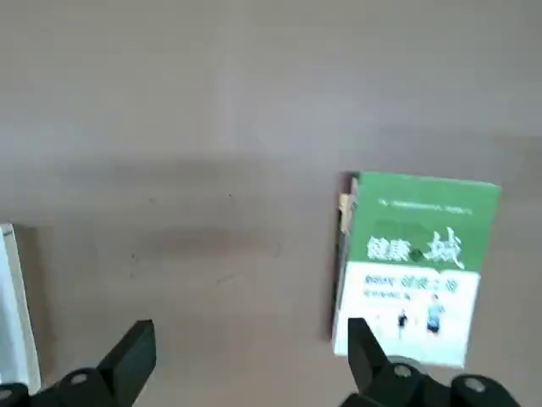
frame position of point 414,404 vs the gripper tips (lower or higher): lower
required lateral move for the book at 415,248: right
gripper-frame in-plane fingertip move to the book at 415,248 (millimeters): 185 right and 28 down
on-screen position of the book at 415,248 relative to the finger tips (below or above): above
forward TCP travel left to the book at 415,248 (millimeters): 249
